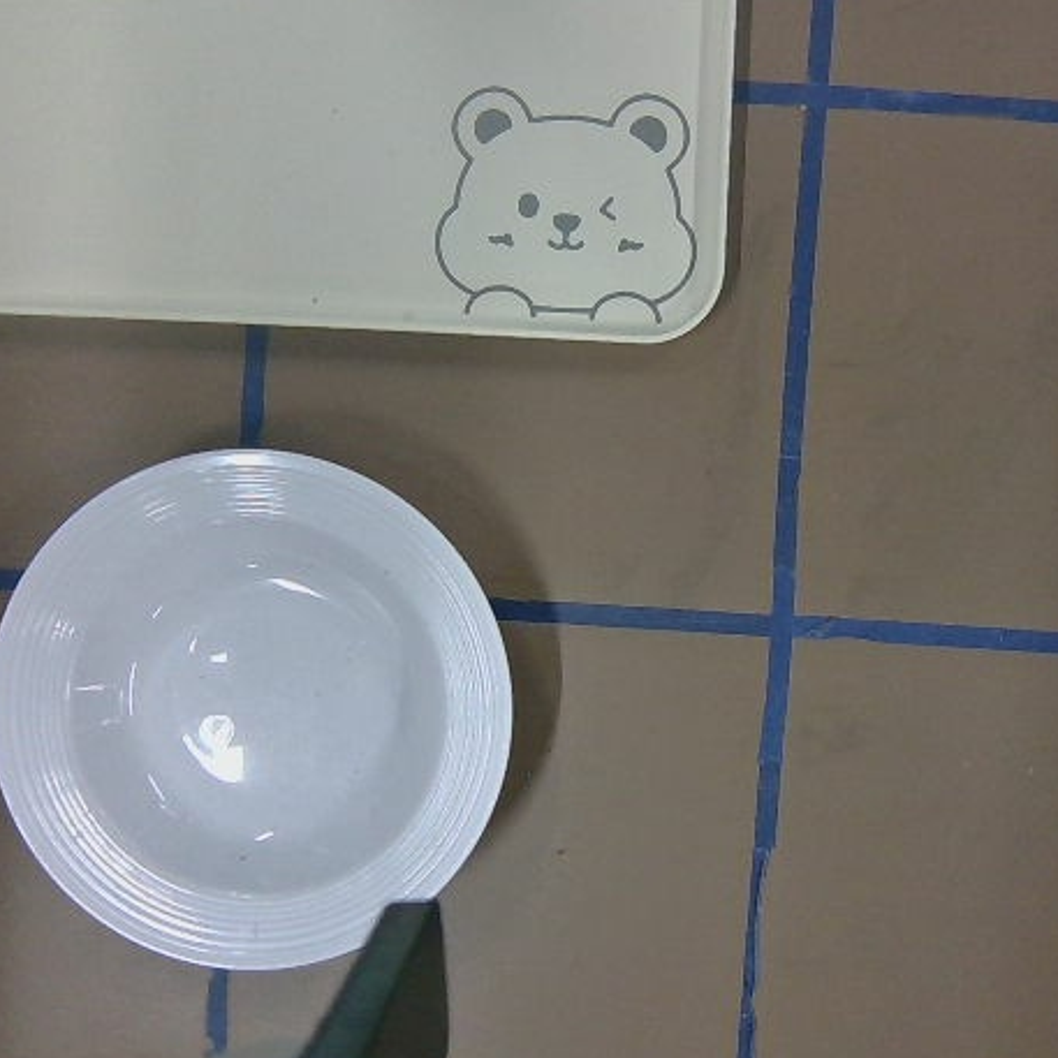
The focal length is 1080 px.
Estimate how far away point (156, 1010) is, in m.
0.49
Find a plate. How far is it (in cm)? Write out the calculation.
Position in the image: (251, 704)
Endpoints: (250, 452), (250, 968)
Size in the image = 968 - 452 = 516 px
True size ≈ 22.2 cm
Distance = focal length · true size / size in the image = 1080 · 22.2 / 516 = 46.5 cm
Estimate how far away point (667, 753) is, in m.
0.49
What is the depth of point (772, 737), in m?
0.49
